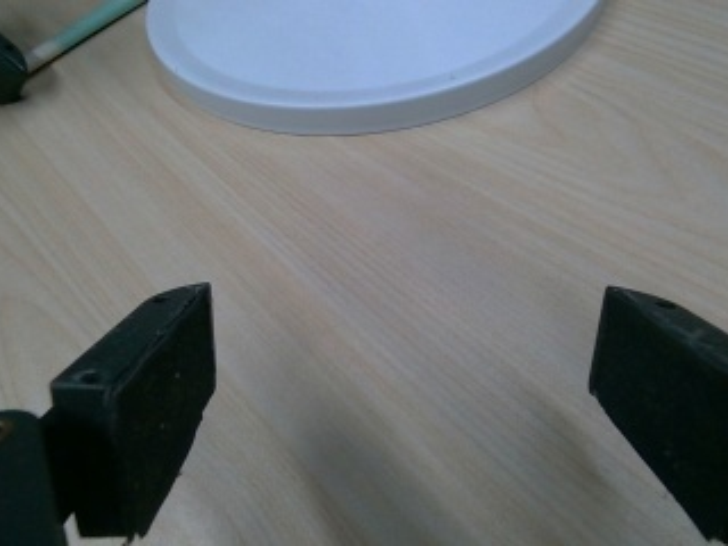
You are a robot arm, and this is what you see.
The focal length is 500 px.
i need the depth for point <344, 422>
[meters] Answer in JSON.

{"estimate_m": 0.121}

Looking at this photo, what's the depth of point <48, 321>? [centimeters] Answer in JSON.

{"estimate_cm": 14.9}

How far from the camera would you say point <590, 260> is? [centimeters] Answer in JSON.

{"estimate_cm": 13.8}

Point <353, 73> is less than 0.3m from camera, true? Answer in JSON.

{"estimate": true}

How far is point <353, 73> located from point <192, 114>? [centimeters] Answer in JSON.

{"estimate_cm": 6.7}

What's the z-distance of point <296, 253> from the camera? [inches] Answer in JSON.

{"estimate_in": 6.0}

